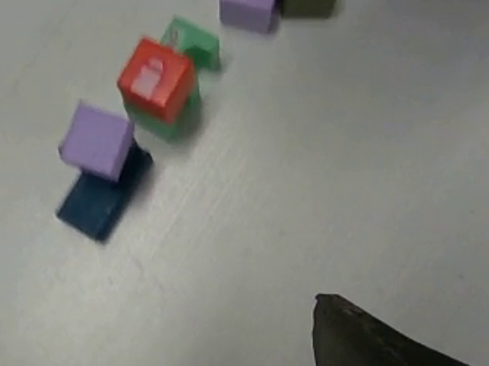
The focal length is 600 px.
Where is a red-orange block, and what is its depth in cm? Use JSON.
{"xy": [155, 83], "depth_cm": 30.3}
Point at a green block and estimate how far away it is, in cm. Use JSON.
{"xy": [190, 40], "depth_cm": 33.5}
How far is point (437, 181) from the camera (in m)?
0.343
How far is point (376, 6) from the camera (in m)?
0.359
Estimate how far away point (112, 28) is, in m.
0.372
